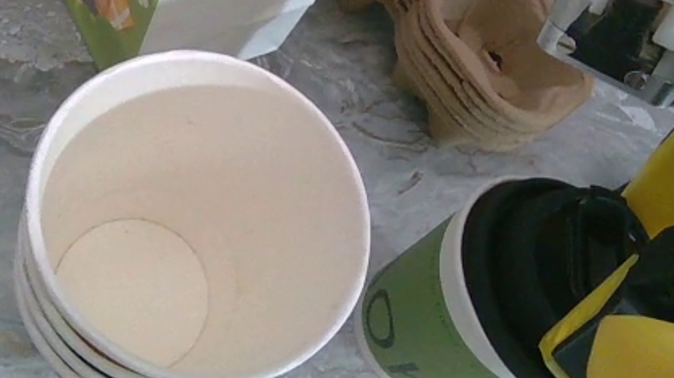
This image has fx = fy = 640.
In the left-right direction, the green-sleeved paper cup at (437, 315) is displaced from the claw by 0.067 meters to the right.
The green-sleeved paper cup at (437, 315) lies ahead of the gripper tips, along the gripper axis, by 0.127 meters.
